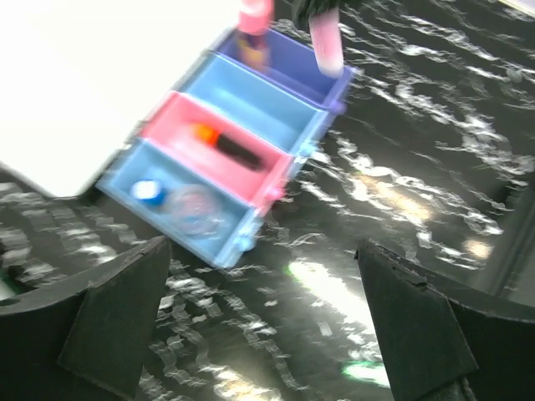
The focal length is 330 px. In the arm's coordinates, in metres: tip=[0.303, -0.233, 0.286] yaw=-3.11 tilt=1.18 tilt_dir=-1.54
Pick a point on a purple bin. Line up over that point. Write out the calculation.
Purple bin: at (294, 71)
Where the gripper would land: (264, 287)
Offset right in the picture ≈ 0.040 m
Offset up in the picture ≈ 0.311 m
Picture right, in the arm's axes = (cos(yaw), sin(yaw)) = (cos(-3.11), sin(-3.11)) = (-1.000, -0.032)
Picture up, in the arm's axes = (-sin(yaw), cos(yaw)) = (0.032, -1.000)
Move = offset right * picture right + offset up * picture up = 0.040 * (-1.000, -0.032) + 0.311 * (0.032, -1.000) = (-0.030, -0.312) m
New position = tip + move = (0.303, -0.233) + (-0.030, -0.312) = (0.273, -0.545) m
Length of the move = sqrt((-0.030)^2 + (-0.312)^2) = 0.313 m
Already lined up (within 0.02 m)? 0.313 >= 0.02, so no
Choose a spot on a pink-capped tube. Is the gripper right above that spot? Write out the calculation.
Pink-capped tube: at (255, 14)
Where the gripper would land: (264, 287)
Offset right in the picture ≈ -0.015 m
Offset up in the picture ≈ 0.302 m
Picture right, in the arm's axes = (cos(yaw), sin(yaw)) = (cos(-3.11), sin(-3.11)) = (-1.000, -0.032)
Picture up, in the arm's axes = (-sin(yaw), cos(yaw)) = (0.032, -1.000)
Move = offset right * picture right + offset up * picture up = -0.015 * (-1.000, -0.032) + 0.302 * (0.032, -1.000) = (0.025, -0.302) m
New position = tip + move = (0.303, -0.233) + (0.025, -0.302) = (0.328, -0.535) m
Length of the move = sqrt(0.025^2 + (-0.302)^2) = 0.303 m
Lined up (within 0.02 m)? 0.303 >= 0.02, so no
